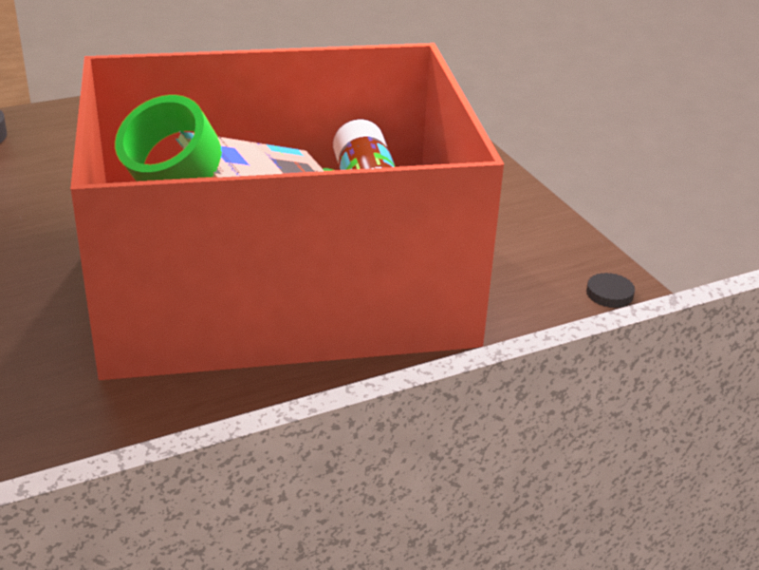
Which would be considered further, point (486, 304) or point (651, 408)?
point (486, 304)

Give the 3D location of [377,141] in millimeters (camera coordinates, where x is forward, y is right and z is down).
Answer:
(1233, -3, -165)

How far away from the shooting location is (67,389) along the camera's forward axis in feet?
3.501

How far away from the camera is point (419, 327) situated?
1.116 meters

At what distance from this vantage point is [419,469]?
2.698 feet

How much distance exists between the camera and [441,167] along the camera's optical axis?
3.320 ft

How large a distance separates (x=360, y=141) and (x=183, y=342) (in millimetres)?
321

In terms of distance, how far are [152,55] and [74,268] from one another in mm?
260

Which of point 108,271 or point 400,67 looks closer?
point 108,271

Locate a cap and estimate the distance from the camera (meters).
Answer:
(610, 290), 1.222 meters

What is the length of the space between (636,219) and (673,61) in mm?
1277

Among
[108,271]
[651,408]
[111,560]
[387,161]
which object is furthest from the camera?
[387,161]

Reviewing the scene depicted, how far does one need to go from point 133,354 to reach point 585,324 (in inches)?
18.47

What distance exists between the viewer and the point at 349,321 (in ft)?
3.593

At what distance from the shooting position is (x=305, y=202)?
1006mm

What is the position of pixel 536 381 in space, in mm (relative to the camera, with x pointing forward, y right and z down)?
(828, 121, 74)

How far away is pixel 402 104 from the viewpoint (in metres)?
1.294

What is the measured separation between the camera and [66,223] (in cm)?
132.0
